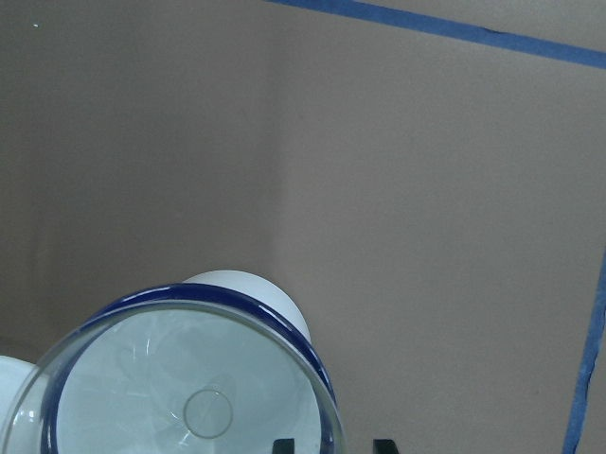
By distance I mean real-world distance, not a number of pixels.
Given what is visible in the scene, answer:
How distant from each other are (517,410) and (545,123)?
0.566 feet

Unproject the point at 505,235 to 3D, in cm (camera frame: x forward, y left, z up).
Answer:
(26.0, -11.9, -0.3)

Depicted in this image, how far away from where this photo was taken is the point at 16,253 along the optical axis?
25.4 centimetres

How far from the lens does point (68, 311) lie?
0.26 meters

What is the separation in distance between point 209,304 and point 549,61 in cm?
23.8

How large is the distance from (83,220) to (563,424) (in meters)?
0.31

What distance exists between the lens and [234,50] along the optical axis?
0.25 metres

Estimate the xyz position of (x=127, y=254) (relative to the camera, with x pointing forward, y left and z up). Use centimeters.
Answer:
(25.6, 10.2, -1.5)

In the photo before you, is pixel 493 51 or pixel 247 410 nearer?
pixel 247 410

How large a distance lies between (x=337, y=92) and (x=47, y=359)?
0.20 m

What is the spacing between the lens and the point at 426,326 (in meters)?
0.26

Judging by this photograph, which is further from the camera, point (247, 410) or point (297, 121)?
point (297, 121)

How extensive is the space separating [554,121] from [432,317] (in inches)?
5.35

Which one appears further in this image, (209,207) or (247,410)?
(209,207)

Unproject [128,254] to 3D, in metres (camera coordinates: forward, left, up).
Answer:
(0.256, 0.102, -0.015)

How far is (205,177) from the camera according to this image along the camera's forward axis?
255mm

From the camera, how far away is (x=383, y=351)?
0.26m

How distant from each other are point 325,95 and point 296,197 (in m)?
0.06

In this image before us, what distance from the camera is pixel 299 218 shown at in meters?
0.26

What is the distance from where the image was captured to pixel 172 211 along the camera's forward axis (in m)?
0.26

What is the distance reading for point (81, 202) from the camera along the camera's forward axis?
0.25 meters
